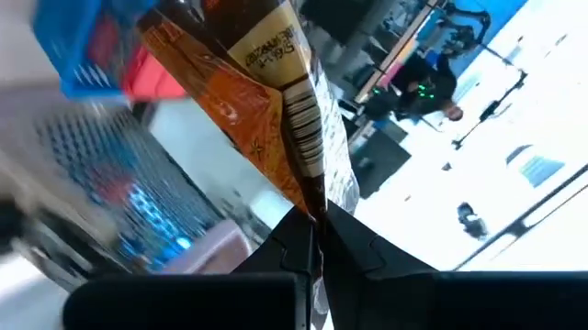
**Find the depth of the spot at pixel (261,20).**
approx. 2.8 inches

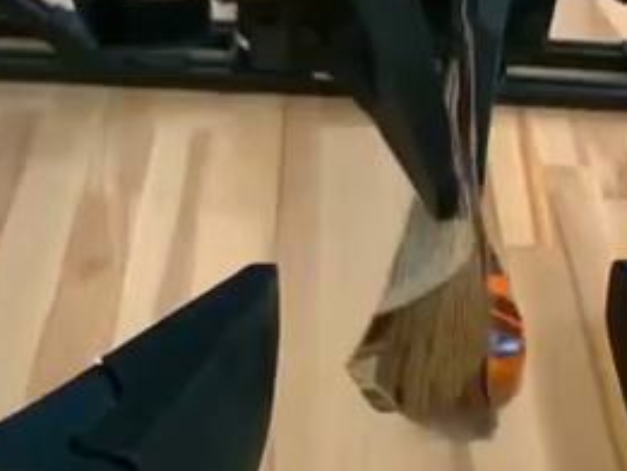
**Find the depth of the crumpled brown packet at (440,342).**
approx. 6.0 inches

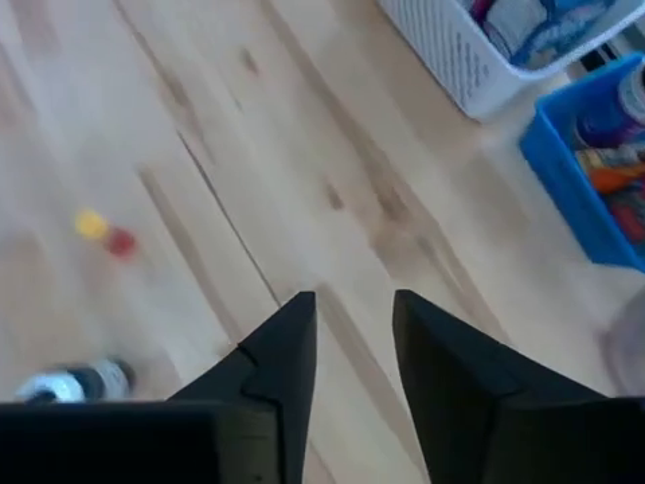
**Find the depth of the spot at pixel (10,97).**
approx. 13.8 inches

